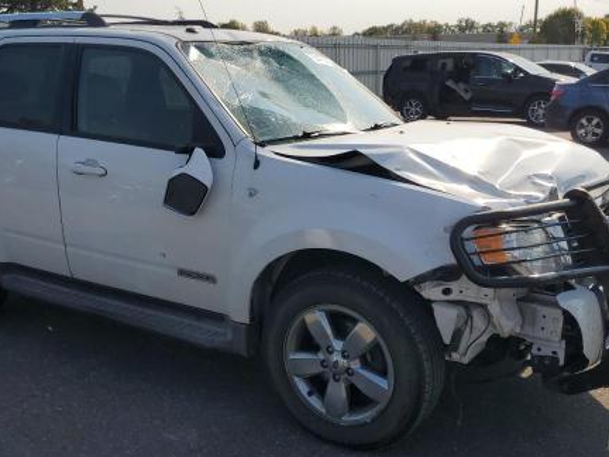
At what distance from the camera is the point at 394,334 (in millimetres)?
3123

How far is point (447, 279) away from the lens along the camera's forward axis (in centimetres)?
299

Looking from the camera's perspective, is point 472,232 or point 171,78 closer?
point 472,232

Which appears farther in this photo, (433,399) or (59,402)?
(59,402)

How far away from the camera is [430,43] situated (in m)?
28.8

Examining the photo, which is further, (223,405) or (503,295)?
(223,405)

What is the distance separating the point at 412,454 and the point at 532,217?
118 centimetres

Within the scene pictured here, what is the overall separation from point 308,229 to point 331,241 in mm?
127

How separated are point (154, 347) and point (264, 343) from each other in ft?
4.24

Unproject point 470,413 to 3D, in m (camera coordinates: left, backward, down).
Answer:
(-0.81, -3.75, 0.91)

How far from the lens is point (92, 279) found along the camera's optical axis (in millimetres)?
4209

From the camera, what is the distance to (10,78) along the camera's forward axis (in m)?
4.52

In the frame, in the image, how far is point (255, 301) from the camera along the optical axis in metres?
3.58

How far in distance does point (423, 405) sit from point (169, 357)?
1.83m

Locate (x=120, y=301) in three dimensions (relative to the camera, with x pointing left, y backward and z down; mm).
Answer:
(1011, -4079, 399)

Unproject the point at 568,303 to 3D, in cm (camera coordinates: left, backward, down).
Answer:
(-100, -292, 29)

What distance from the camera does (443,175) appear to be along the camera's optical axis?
126 inches

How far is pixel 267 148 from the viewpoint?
3529mm

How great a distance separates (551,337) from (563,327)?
6 cm

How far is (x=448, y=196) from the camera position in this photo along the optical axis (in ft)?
9.95

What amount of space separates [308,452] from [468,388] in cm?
111
